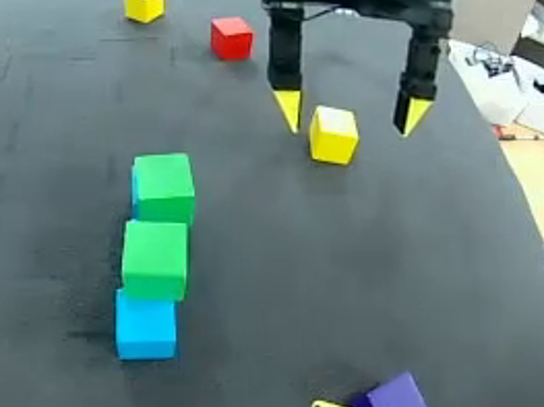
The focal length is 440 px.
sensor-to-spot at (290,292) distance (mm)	267
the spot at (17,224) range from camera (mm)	252
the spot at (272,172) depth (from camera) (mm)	324
